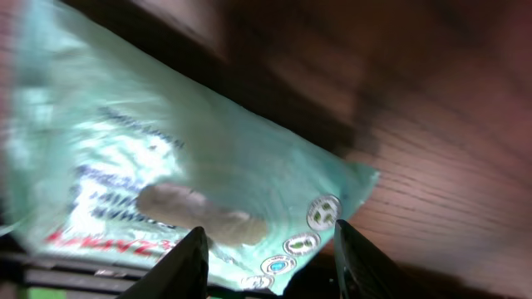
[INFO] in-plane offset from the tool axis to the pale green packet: Left by 1.4 inches and up by 1.8 inches.
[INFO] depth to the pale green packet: 2.7 inches.
